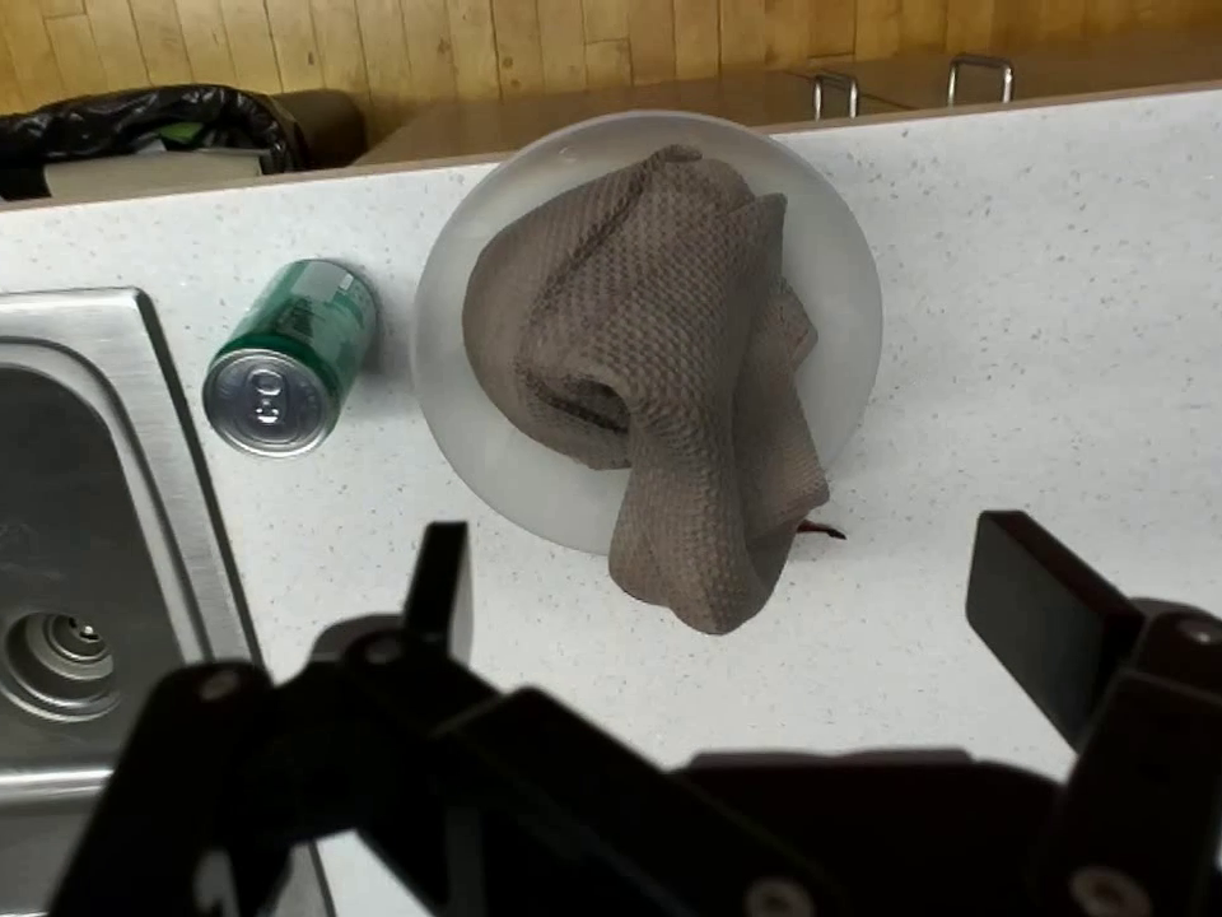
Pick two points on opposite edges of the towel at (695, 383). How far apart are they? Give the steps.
Actual size ≈ 17.4 cm
Endpoints: (564, 193), (794, 528)
Apparent size = √((794 - 564)² + (528 - 193)²) = 406 px
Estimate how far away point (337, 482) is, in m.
0.52
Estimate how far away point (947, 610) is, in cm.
55.3
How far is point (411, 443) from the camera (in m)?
0.51
